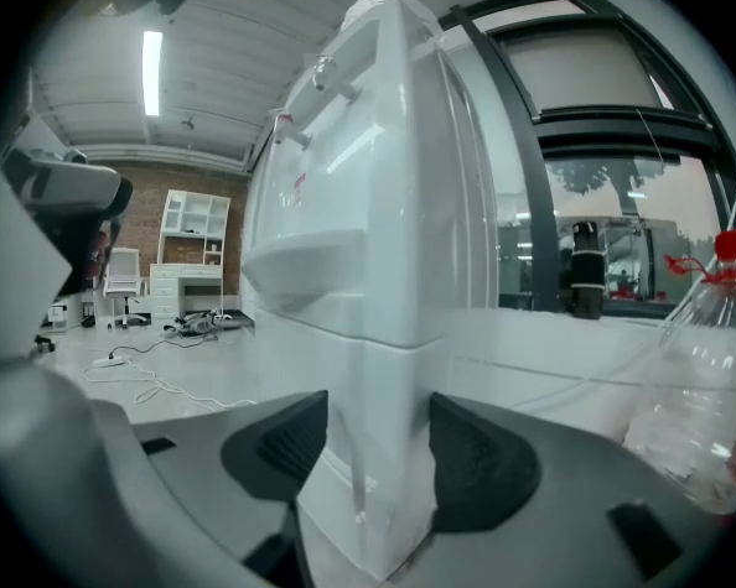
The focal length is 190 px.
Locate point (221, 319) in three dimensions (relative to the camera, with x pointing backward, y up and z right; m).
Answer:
(-1.652, -0.253, -1.514)

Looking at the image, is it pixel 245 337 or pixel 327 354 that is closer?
pixel 327 354

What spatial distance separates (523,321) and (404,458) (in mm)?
523

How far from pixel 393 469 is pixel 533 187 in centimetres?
77.7

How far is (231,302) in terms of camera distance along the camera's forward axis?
2.702 meters

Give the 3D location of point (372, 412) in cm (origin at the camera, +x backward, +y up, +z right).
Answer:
(-9.0, -6.4, 0.2)

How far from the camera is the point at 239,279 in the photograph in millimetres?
2849

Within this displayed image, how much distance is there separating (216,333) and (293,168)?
193.3 centimetres

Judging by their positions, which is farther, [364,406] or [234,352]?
[234,352]

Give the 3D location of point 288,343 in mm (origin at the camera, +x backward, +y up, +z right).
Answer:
(-147, -41, -67)

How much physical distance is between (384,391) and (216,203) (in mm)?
3613

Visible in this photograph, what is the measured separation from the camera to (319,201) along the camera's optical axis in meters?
0.168

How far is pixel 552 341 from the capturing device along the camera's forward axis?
29.1 centimetres

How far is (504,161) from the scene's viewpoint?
0.534 metres

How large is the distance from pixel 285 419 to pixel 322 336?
70mm

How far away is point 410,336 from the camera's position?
77 mm

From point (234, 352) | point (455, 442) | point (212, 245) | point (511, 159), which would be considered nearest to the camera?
point (455, 442)

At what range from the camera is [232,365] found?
89.6cm

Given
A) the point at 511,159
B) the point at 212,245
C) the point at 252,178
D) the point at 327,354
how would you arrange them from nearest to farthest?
1. the point at 327,354
2. the point at 511,159
3. the point at 212,245
4. the point at 252,178

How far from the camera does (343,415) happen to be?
11.0 cm

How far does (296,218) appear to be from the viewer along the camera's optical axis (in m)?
0.220

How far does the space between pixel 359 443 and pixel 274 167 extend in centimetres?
38.8

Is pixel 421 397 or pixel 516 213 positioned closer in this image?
pixel 421 397
